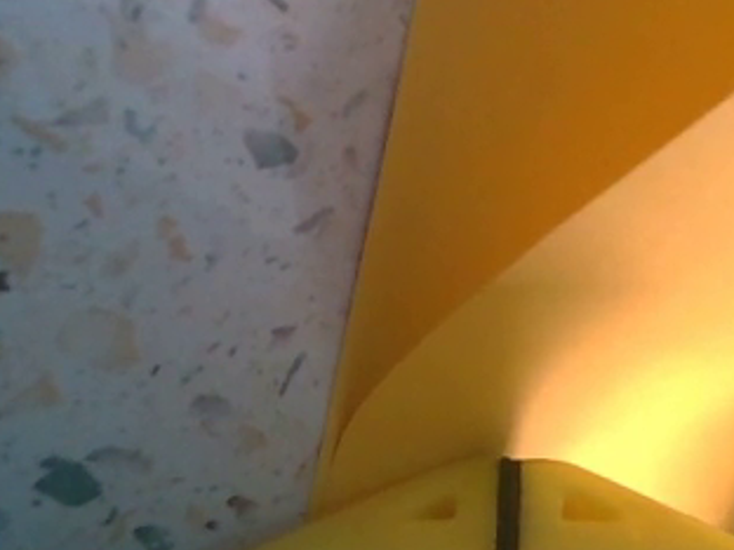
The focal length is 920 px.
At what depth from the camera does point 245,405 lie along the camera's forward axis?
0.243 ft

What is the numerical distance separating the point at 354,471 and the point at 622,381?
31mm

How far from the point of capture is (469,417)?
3.40 inches

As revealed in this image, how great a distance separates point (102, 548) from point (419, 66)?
1.66 inches

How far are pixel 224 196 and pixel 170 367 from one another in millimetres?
13

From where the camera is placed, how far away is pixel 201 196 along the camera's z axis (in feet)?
0.213

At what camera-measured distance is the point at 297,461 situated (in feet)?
0.260

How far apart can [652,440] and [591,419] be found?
0.014 metres

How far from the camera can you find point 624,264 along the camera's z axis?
0.080 metres

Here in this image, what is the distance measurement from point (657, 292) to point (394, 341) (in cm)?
2.8

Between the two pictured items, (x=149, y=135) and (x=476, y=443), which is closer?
(x=149, y=135)

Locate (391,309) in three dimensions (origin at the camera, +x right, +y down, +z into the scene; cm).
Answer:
(0.2, 0.3, 7.6)

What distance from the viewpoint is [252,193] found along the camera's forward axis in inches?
2.64

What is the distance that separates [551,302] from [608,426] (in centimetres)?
2.7

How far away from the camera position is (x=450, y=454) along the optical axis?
8.9 centimetres

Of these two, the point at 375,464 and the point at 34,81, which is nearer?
the point at 34,81

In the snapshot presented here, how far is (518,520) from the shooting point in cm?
7.7

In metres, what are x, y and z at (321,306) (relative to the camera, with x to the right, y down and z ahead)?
(-0.003, 0.002, 0.074)

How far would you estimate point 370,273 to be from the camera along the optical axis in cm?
7.5

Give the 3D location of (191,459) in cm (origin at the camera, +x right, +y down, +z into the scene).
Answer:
(-1.3, 1.4, 7.3)
